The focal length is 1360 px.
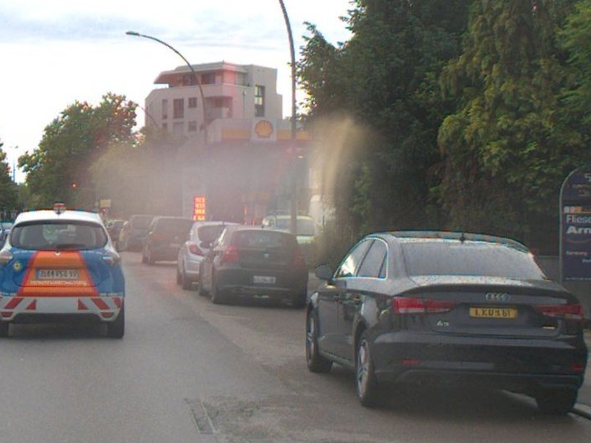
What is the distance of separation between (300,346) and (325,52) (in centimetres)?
1096

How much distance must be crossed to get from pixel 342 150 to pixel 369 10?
2.55 meters

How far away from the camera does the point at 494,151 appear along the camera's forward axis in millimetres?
21675

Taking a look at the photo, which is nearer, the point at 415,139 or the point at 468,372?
the point at 468,372

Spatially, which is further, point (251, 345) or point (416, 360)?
point (251, 345)

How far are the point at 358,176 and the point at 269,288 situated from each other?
25.1 ft

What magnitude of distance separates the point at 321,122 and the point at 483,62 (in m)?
4.04

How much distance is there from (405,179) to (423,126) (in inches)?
88.2

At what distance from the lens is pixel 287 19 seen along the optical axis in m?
39.3

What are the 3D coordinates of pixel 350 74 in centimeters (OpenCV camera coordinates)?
(96, -249, 2443)

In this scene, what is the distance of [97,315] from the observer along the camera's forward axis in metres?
16.1

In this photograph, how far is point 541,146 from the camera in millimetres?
21686

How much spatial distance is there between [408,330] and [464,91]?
42.8 feet

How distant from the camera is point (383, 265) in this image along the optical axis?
11.8 meters

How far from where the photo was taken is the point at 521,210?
23.0 metres

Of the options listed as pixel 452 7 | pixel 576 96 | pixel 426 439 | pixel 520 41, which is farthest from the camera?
pixel 452 7

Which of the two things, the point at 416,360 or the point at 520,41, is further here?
the point at 520,41

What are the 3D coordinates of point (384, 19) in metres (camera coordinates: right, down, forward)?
(1.63, -3.60, 25.75)

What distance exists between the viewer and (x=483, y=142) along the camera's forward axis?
22021 mm

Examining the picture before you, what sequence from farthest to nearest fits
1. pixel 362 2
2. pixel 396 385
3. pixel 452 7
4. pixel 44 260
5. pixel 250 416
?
1. pixel 362 2
2. pixel 452 7
3. pixel 44 260
4. pixel 396 385
5. pixel 250 416

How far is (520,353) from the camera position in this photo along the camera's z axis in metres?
10.7

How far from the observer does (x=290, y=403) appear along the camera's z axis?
36.9ft

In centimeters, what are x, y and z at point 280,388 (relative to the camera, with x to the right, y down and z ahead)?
(-13, 140, 1206)
